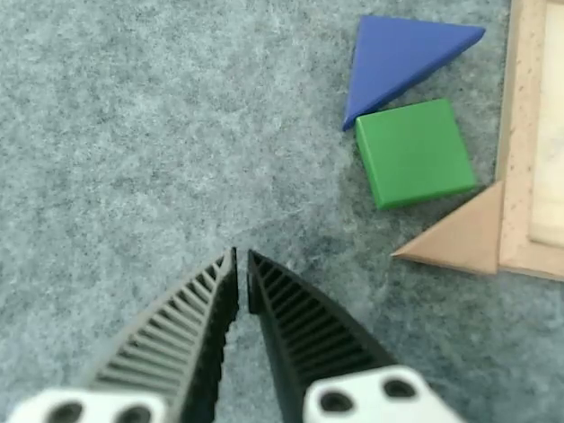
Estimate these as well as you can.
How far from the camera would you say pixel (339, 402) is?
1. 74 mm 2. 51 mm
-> 1
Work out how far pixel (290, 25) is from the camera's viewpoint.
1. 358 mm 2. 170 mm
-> 2
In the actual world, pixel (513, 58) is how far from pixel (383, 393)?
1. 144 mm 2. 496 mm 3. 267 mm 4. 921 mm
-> 1
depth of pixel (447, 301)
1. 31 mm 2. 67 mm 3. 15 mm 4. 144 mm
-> 4
